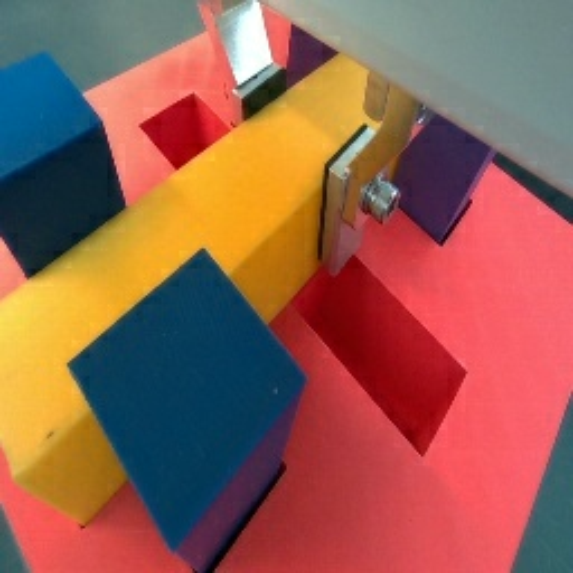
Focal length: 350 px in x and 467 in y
Operator: Between pixel (133, 318) and pixel (312, 486), what's closest to the camera?
Robot: pixel (133, 318)
Operator: pixel (404, 283) vs pixel (92, 224), which is further away
Robot: pixel (404, 283)
Operator: Determine whether pixel (287, 551) is positioned at a distance of less than 4.3 centimeters from the camera. (yes/no)
Robot: No.
